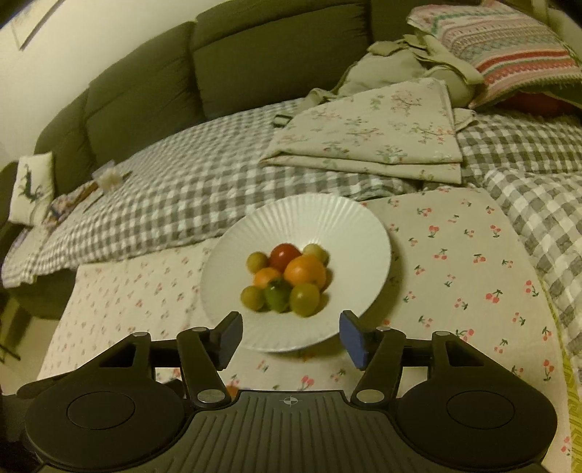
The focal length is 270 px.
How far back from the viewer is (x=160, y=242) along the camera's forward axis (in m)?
0.432

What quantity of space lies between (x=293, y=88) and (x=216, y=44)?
0.320 meters

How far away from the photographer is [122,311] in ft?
1.218

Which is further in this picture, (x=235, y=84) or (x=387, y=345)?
(x=235, y=84)

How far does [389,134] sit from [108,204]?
0.608 metres

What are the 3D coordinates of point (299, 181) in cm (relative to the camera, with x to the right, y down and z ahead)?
(1.0, -10.2, 38.1)

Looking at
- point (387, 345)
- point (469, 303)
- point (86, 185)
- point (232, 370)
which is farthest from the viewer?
point (86, 185)

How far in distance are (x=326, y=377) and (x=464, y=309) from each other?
145mm

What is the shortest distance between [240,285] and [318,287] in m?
0.095

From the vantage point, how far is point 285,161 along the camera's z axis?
392mm

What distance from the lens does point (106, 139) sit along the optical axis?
0.850 meters

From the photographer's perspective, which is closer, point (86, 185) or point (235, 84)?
point (235, 84)

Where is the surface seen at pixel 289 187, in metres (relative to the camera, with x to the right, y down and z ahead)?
(-0.005, -0.093, 0.382)

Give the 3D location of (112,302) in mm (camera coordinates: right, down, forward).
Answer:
(-316, 89, 396)

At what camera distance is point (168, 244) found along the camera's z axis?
1.402ft

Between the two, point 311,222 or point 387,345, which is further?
point 311,222

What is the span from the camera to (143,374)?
0.060 metres

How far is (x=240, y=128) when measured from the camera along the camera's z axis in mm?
630

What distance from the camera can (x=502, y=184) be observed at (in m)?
0.259

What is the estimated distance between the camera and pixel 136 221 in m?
0.448

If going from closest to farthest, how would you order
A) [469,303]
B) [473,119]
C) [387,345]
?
[387,345] < [469,303] < [473,119]

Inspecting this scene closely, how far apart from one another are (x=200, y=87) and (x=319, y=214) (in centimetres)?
74.0

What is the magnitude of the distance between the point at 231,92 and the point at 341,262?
70.7 cm
